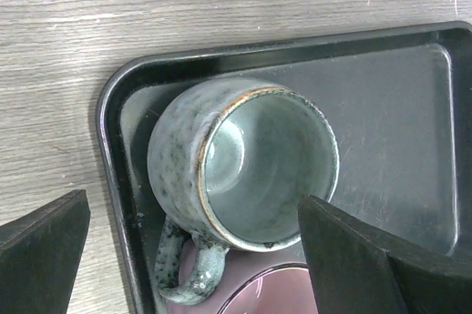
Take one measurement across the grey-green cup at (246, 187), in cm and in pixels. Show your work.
Physical size ≈ 9.5 cm
Edges: (155, 194), (337, 182)
Size in the image = √((337 − 155)² + (194 − 182)²) = 182 px
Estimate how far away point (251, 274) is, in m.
0.172
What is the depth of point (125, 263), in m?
0.213
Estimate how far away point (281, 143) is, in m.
0.224
